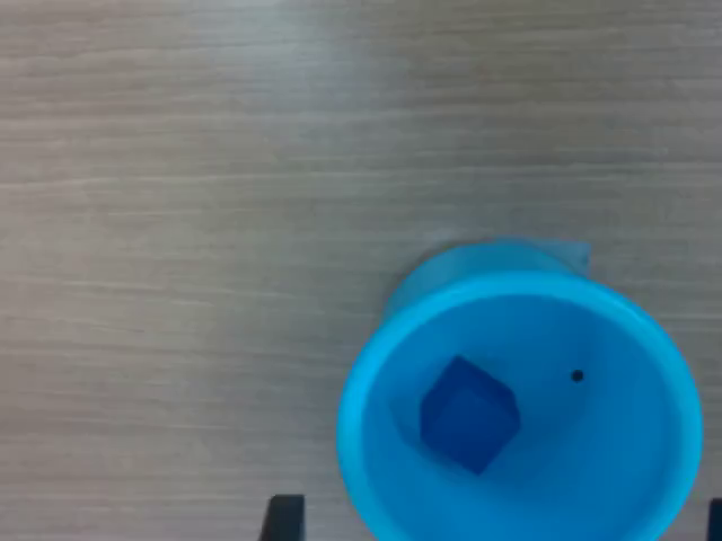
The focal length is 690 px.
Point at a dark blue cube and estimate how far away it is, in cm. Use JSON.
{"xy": [469, 414], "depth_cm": 23.3}
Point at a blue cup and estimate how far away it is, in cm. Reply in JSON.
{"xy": [598, 467], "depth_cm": 22.6}
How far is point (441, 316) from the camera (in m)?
0.25
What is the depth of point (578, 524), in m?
0.21
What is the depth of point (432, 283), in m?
0.22
